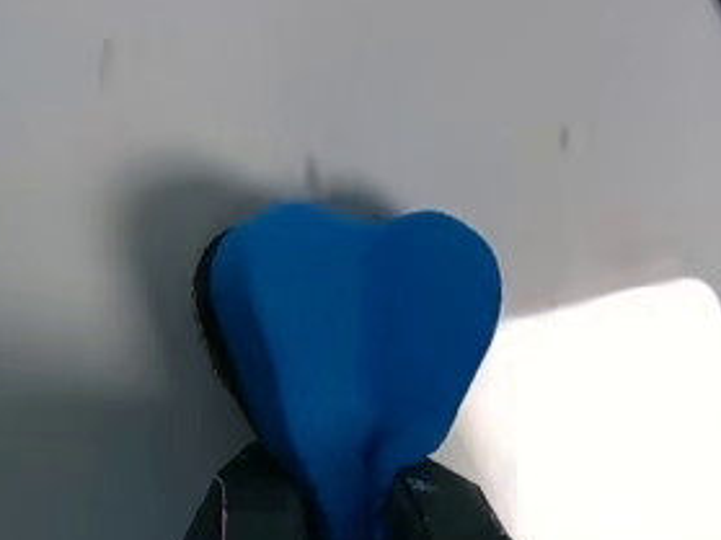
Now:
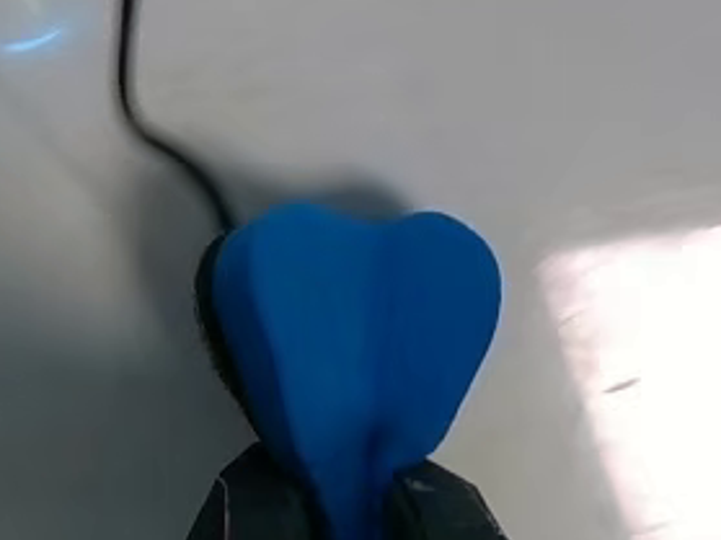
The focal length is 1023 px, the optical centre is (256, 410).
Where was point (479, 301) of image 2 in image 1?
on the gripper
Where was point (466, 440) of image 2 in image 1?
out of view
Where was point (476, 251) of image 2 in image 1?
on the gripper
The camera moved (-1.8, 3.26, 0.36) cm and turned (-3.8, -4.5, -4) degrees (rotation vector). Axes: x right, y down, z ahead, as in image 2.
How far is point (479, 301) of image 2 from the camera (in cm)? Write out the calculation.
Same point in image 1: it moves with the camera, so can't triangulate
Depth: about 11.4 cm
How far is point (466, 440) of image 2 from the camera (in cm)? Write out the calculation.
Same point in image 1: out of view, so can't triangulate
Depth: about 14.0 cm
